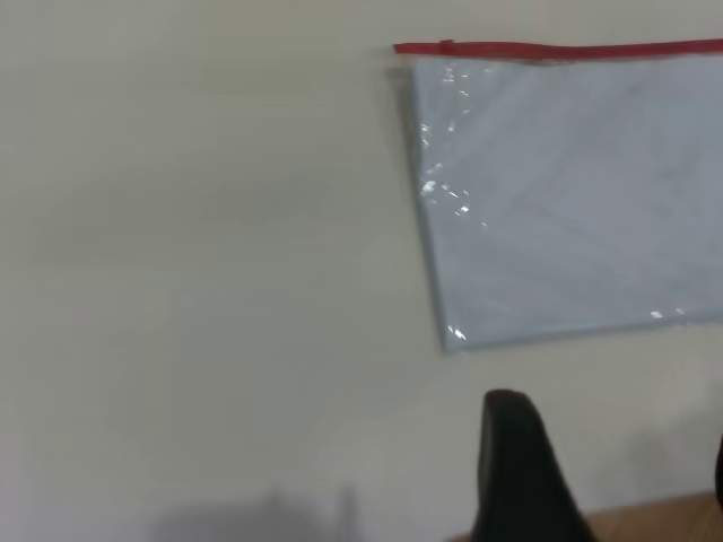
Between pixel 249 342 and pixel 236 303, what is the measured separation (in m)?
0.03

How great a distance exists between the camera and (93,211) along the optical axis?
1.575ft

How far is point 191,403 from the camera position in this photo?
0.45 metres

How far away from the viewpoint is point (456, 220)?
1.684 feet

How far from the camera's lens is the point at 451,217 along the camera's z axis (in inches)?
20.21

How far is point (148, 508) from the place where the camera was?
43.0 cm

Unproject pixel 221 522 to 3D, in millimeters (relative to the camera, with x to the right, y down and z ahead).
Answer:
(-91, 151, 433)

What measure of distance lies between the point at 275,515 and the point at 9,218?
0.873 ft

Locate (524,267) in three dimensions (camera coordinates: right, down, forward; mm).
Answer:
(114, -9, 510)

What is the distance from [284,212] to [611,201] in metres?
0.25

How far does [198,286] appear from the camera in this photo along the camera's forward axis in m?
0.47

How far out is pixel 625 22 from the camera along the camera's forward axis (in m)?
0.59

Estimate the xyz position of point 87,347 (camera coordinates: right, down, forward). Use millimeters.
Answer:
(-183, 44, 454)

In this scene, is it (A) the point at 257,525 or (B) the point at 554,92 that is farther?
(B) the point at 554,92

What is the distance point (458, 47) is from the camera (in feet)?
1.78

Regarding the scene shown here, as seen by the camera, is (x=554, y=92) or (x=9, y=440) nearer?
(x=9, y=440)

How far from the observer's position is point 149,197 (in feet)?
1.60

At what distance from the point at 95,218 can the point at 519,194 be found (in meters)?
0.31

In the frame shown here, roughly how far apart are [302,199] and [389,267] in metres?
0.08

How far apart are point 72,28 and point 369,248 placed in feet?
0.91
